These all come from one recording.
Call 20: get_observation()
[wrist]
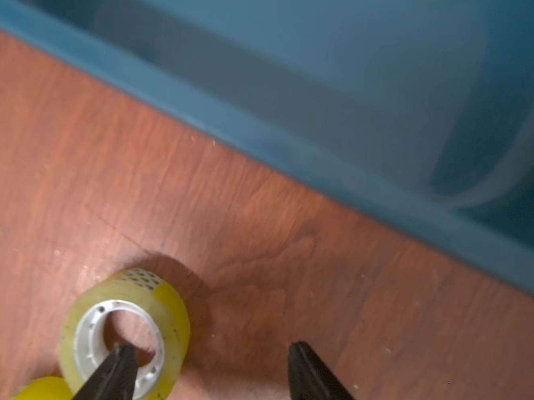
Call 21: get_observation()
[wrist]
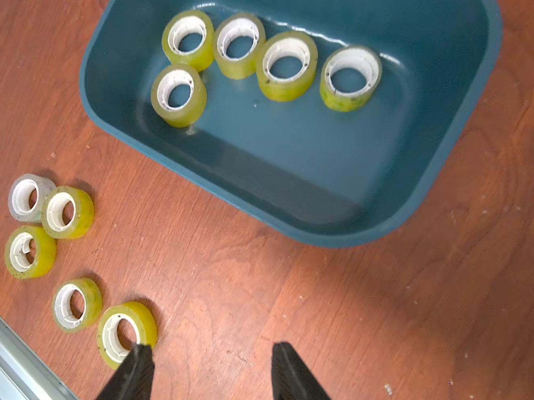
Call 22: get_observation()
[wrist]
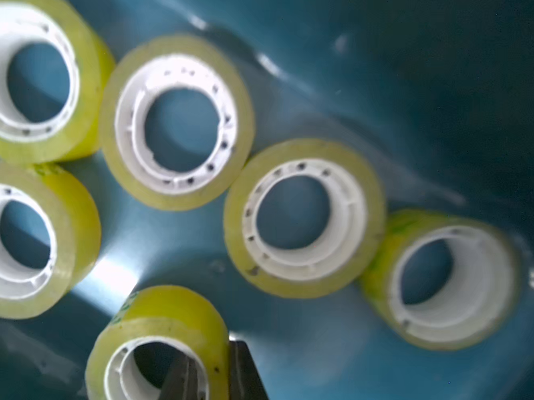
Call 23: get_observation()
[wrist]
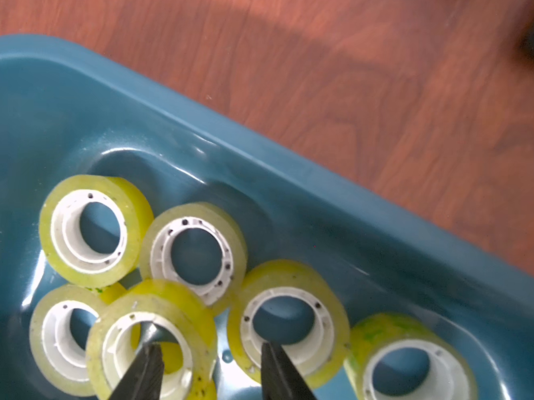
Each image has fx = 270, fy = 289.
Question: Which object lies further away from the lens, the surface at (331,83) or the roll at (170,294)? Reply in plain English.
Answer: The more distant is the surface at (331,83).

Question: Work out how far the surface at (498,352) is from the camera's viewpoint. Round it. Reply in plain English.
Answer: 5 inches.

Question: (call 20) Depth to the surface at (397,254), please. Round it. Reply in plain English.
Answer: 5 inches from the camera.

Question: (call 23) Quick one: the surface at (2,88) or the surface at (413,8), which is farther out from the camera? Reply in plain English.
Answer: That would be the surface at (413,8).

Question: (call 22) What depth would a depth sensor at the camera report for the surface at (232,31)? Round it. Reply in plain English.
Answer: It's 3 inches away.

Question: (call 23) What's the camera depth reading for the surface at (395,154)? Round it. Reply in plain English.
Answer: Close to 5 inches.

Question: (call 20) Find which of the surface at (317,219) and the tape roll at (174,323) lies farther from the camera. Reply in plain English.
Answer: Looks like the surface at (317,219).

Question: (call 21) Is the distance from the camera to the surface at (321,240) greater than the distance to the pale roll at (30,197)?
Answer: Nope.

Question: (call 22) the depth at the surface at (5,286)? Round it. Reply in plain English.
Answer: I'd say 3 inches.

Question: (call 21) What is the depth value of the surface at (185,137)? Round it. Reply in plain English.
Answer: 9 inches or so.

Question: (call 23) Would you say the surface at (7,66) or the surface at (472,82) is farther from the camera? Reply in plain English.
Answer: I'd go with the surface at (472,82).

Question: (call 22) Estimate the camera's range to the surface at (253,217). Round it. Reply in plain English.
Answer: Maybe 3 inches.

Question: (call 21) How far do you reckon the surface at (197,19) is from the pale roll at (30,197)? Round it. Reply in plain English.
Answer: It's about 9 inches.

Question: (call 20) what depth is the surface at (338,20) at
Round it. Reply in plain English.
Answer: Close to 4 inches.

